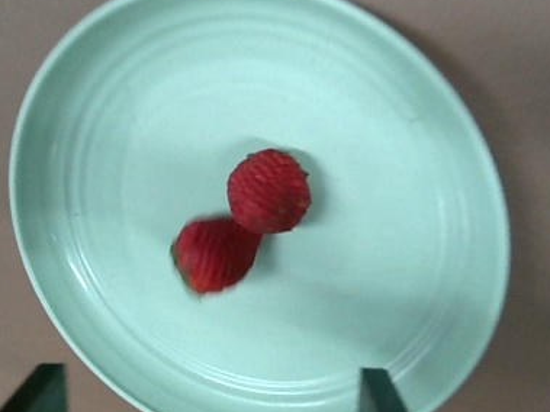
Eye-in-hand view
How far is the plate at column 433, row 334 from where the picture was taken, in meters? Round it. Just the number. 0.21
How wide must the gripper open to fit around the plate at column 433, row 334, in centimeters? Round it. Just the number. 20
